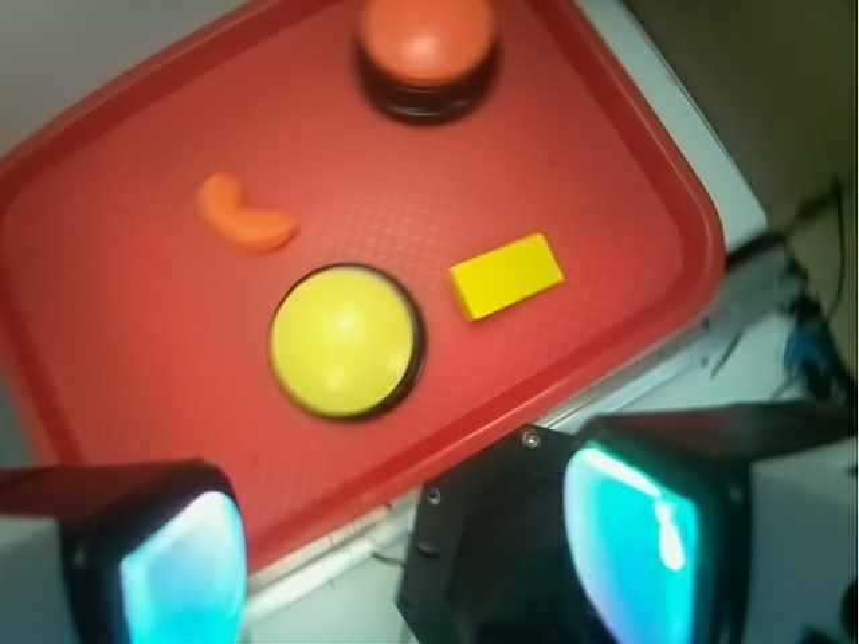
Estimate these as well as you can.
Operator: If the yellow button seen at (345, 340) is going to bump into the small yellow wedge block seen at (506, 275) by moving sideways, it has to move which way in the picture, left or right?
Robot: right
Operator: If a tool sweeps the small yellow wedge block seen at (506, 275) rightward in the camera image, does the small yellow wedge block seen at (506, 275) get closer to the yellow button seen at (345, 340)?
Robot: no
